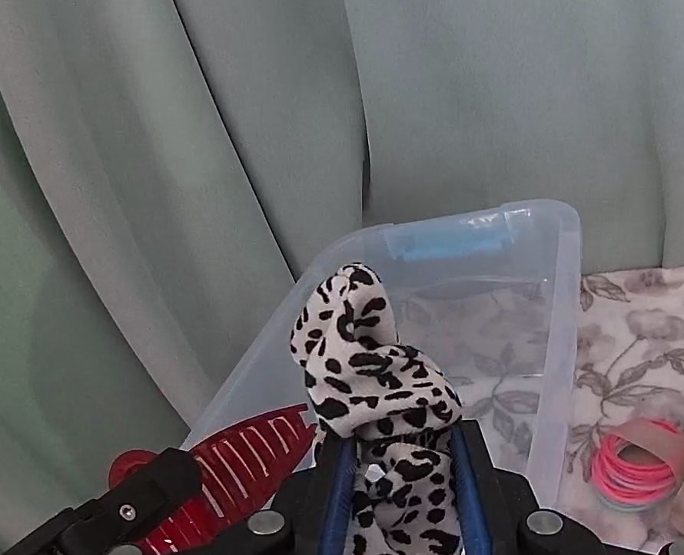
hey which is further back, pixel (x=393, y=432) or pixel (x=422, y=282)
Pixel (x=422, y=282)
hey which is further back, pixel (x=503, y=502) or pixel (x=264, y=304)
Pixel (x=264, y=304)
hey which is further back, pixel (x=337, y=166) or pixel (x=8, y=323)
Pixel (x=337, y=166)
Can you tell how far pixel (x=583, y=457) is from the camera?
30.2 cm
